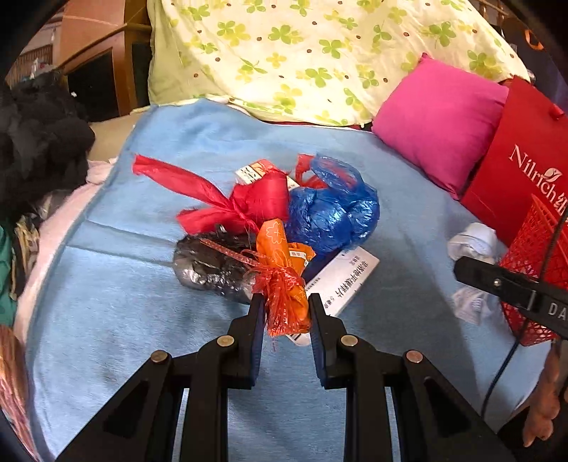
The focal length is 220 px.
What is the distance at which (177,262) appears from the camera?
17.7cm

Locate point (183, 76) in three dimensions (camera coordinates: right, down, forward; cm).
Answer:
(-40.1, -66.8, 61.2)

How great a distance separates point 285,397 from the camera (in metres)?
0.137

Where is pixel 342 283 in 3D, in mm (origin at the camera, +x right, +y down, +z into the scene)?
(51, 34, 183)

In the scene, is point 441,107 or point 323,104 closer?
point 441,107

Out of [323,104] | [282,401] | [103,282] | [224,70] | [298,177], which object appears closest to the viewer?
[282,401]

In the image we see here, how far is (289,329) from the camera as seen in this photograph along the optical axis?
0.343 feet

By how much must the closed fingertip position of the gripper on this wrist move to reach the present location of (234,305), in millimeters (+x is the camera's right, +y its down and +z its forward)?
(-45, 21, 60)

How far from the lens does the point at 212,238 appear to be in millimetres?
184

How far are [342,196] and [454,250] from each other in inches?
4.28

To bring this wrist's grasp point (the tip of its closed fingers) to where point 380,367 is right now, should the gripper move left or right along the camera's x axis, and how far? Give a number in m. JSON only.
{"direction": "right", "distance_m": 0.034}

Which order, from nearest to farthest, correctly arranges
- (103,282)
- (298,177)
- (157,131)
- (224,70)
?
(103,282) → (298,177) → (157,131) → (224,70)

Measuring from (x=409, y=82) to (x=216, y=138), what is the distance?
0.543m

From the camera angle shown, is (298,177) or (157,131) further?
(157,131)

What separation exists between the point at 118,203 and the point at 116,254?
0.130m

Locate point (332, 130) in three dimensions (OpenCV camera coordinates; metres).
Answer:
(0.139, -0.318, 0.543)

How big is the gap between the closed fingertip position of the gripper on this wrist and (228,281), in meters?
0.055

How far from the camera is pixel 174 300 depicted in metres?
0.187

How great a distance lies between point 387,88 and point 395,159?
407 millimetres

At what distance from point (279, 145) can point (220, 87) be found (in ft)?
1.394

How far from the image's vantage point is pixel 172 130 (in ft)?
1.322

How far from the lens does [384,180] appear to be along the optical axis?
35.6 cm

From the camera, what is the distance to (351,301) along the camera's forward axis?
7.67 inches

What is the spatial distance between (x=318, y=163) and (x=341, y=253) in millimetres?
89

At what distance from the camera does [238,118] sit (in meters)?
0.476

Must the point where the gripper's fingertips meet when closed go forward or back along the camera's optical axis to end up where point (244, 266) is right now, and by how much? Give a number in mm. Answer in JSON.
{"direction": "forward", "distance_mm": 36}

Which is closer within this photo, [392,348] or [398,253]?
[392,348]
